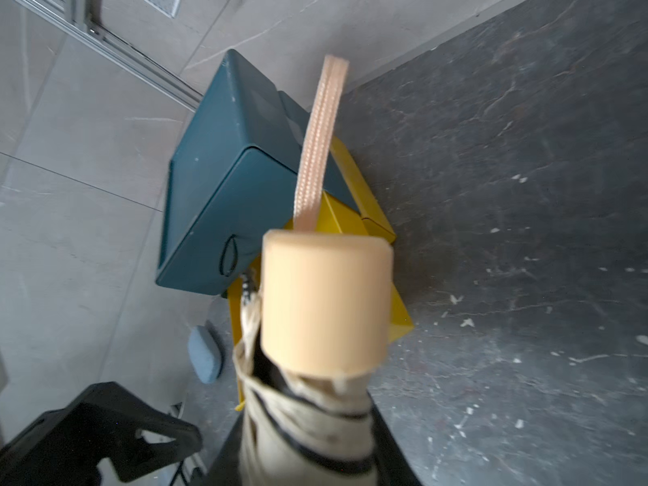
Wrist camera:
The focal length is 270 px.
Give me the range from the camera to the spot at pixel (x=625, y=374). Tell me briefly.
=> Close to 19.9 centimetres.
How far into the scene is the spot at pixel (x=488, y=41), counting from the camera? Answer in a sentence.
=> It's about 34.5 centimetres away.
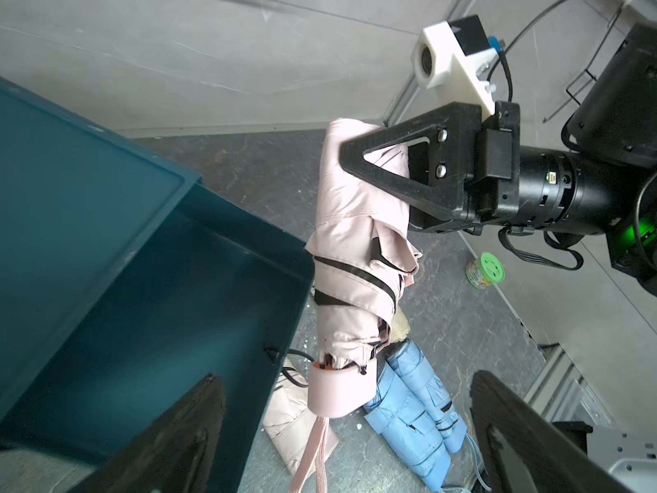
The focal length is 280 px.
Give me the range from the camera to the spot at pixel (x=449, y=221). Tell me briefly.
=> Close to 16.8 centimetres.
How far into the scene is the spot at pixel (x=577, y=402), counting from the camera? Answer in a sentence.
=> It's about 57.6 centimetres away.
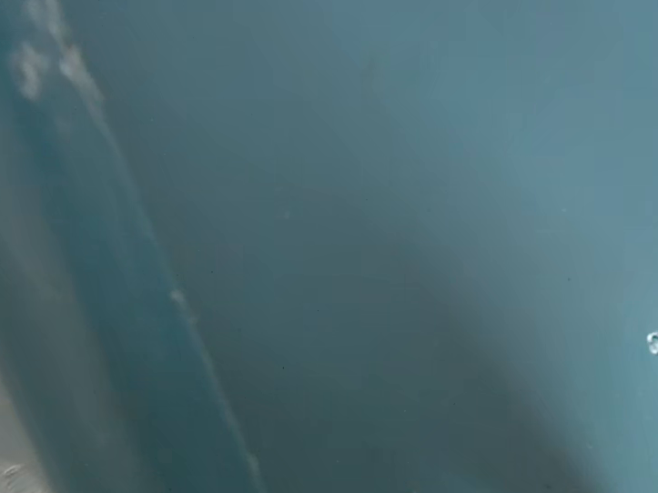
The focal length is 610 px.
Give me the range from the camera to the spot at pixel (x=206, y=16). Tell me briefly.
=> Close to 7.2 centimetres.
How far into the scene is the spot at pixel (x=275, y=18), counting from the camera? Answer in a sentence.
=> It's about 7.7 centimetres away.
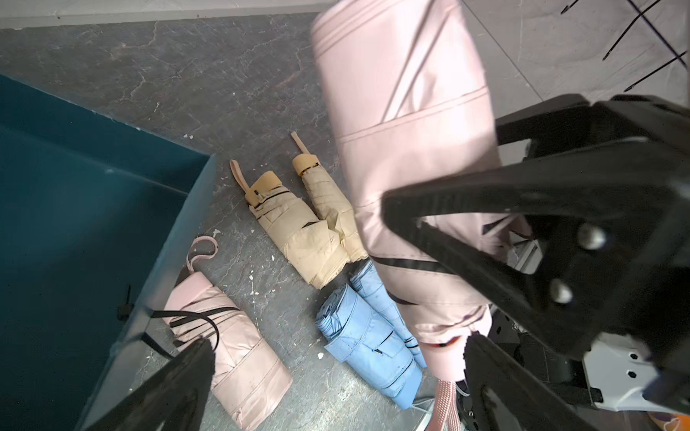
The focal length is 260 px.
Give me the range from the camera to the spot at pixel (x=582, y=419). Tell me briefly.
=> Close to 6.2 centimetres.
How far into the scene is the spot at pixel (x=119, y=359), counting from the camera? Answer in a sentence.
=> It's about 11.1 centimetres away.
